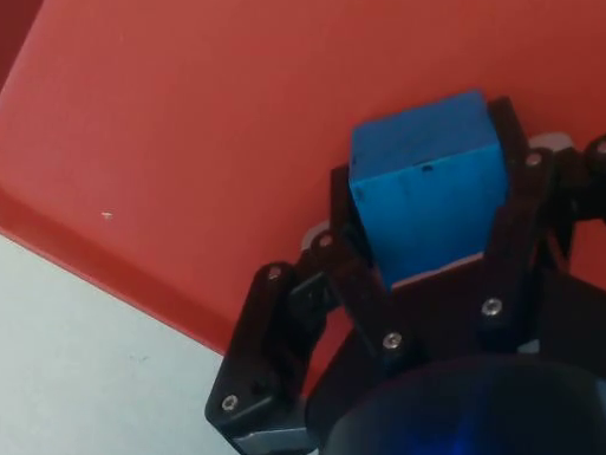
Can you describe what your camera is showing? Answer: My black gripper is holding a blue cube over a red surface with a raised edge, with a pale surface beyond it.
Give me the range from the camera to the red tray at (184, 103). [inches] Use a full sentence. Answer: In camera coordinates, the red tray at (184, 103) has a depth of 11.0 inches.
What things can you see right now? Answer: A blue cube, a red tray, a pale surface and my black gripper.
